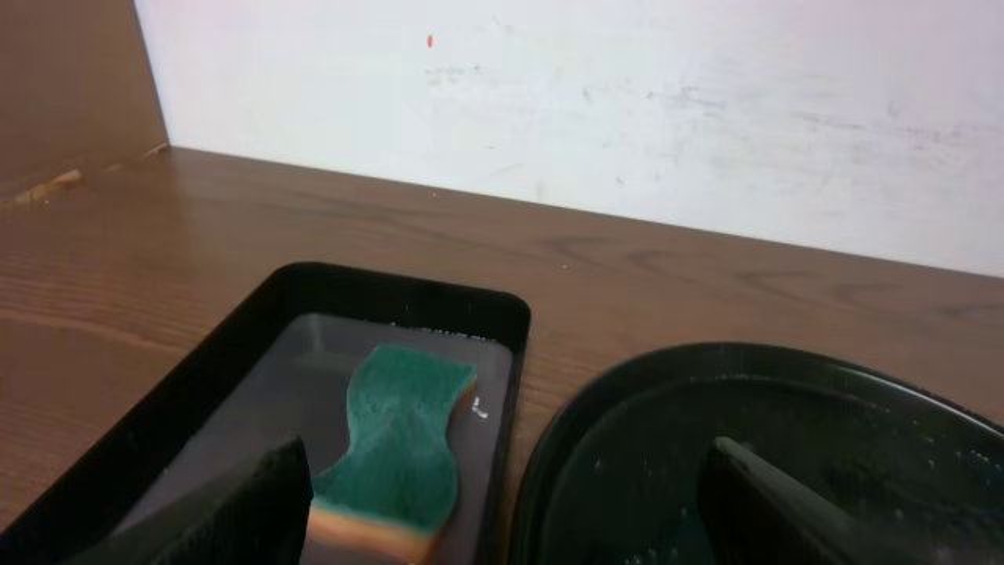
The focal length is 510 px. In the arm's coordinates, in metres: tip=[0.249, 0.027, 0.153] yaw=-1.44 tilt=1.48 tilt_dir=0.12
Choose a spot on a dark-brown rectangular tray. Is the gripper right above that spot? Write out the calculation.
Dark-brown rectangular tray: pixel (237, 361)
Spot straight below the gripper: below the picture
Error right in the picture ≈ -0.157 m
Error up in the picture ≈ 0.186 m
Picture right, in the arm's axes = (cos(yaw), sin(yaw)) = (cos(-1.44), sin(-1.44)) = (0.130, -0.991)
Picture up, in the arm's axes = (-sin(yaw), cos(yaw)) = (0.991, 0.130)
Move = error right × picture right + error up × picture up = -0.157 × (0.130, -0.991) + 0.186 × (0.991, 0.130) = (0.164, 0.180) m
Goal = tip + move = (0.249, 0.027) + (0.164, 0.180) = (0.413, 0.207) m
Length of the move = √(0.164² + 0.180²) = 0.244 m
Lined up (within 0.02 m)? 0.244 ≥ 0.02, so no
